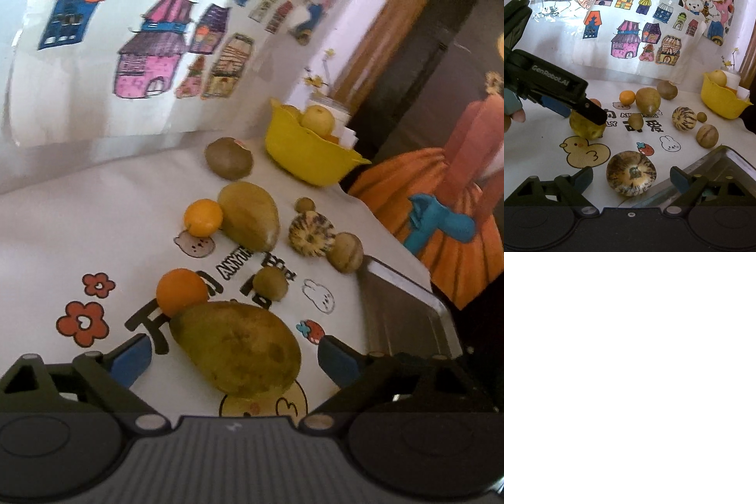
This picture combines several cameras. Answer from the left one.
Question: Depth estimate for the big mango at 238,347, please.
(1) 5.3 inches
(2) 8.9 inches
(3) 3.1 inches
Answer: 1

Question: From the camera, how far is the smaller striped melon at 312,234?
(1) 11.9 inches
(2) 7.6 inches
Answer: 1

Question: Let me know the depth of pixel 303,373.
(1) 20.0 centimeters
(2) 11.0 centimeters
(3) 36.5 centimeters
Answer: 1

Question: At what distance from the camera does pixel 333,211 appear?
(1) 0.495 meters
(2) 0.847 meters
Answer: 1

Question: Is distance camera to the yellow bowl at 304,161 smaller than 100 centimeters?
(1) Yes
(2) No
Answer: 1

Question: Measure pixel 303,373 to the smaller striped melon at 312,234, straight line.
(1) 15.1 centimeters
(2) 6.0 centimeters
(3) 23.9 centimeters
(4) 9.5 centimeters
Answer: 1

